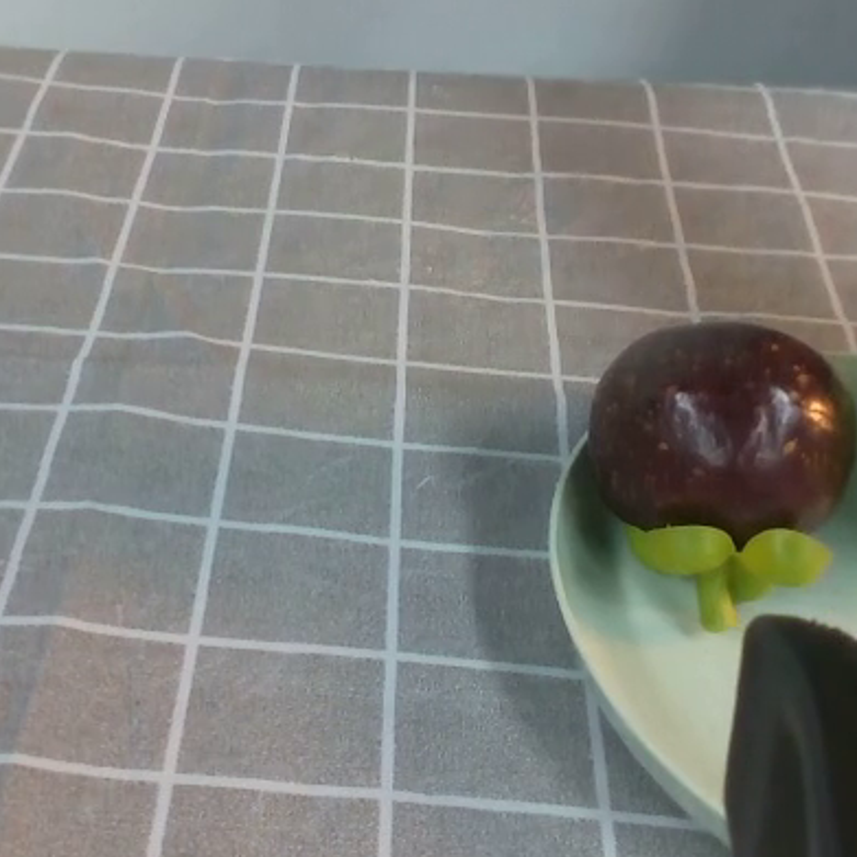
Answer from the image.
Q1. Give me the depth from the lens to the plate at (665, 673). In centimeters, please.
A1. 31.8

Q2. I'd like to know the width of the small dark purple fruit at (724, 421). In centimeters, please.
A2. 6.2

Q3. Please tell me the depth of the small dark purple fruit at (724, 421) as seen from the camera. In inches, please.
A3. 12.2

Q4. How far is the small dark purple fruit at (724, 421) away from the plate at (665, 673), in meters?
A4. 0.062

